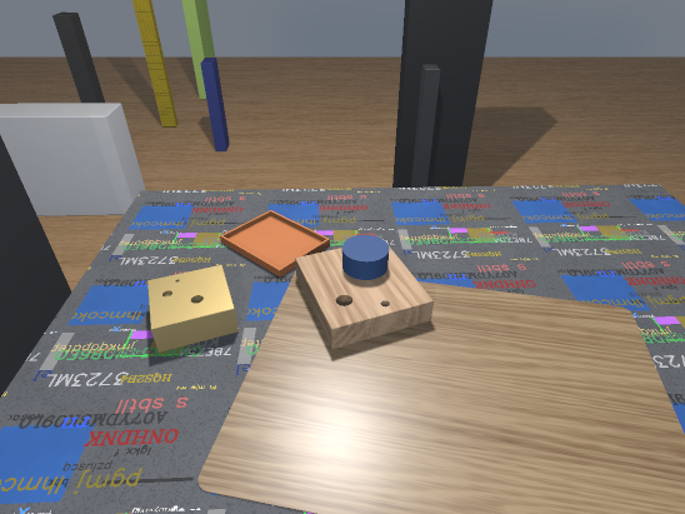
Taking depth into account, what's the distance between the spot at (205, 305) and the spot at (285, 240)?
7 inches
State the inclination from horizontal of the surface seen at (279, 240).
0 degrees
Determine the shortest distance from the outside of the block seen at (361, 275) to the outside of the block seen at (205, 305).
3 inches
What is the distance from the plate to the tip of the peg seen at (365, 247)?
1 inch
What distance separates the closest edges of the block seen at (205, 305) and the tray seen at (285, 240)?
2 inches
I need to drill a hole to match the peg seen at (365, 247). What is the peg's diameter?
2 inches
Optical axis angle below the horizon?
36 degrees
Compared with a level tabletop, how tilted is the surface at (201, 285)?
0 degrees
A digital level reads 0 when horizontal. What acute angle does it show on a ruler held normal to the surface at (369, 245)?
90 degrees
